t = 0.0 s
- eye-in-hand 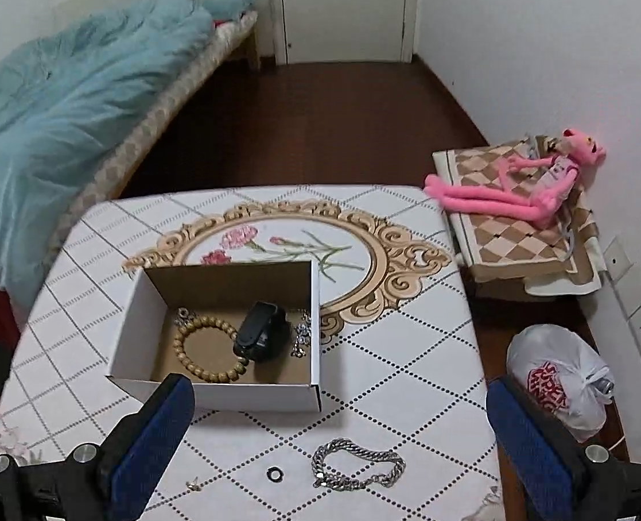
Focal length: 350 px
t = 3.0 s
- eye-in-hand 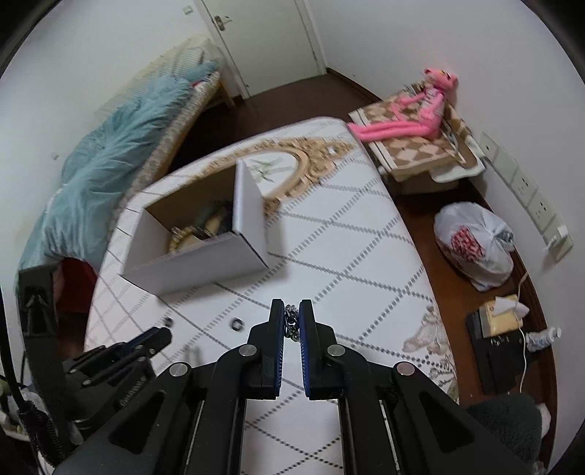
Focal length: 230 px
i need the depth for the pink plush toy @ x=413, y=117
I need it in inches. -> around 26.5 inches
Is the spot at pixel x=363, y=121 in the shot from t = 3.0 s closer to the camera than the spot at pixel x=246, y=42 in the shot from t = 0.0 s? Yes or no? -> yes
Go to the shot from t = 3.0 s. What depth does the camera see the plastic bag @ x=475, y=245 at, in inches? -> around 16.6 inches
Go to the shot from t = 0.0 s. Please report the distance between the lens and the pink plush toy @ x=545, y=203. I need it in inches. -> around 25.3 inches
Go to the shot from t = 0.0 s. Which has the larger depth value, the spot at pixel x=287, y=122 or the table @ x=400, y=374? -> the spot at pixel x=287, y=122
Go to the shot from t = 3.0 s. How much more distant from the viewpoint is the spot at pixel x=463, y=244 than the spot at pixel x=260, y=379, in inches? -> around 15.0 inches
